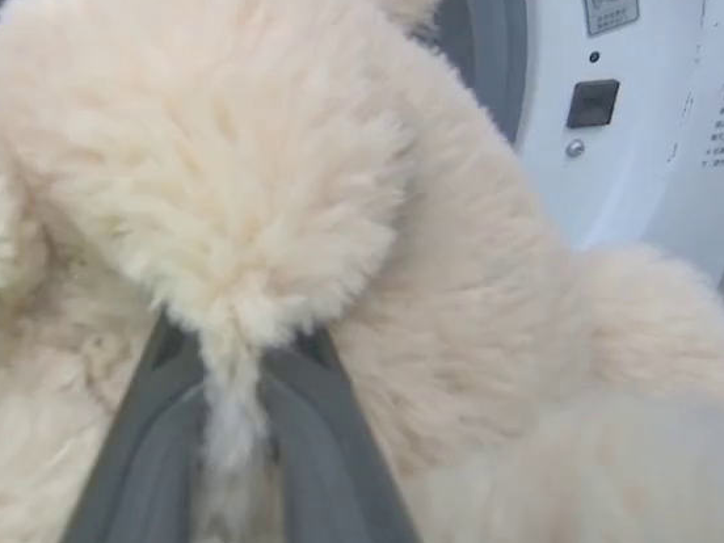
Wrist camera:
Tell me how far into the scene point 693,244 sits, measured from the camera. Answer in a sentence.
From where the picture was taken, point 693,244 is about 361 millimetres away.
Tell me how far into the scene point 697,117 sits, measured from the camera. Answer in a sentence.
From where the picture was taken, point 697,117 is about 317 millimetres away.
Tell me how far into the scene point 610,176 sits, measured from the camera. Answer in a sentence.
From where the picture was taken, point 610,176 is about 342 millimetres away.
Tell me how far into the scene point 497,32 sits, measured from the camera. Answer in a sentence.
From where the picture was taken, point 497,32 is about 278 millimetres away.
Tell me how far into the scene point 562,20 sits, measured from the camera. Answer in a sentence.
From where the picture was taken, point 562,20 is about 289 millimetres away.
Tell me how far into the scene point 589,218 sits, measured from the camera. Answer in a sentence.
From where the picture was taken, point 589,218 is about 353 millimetres away.
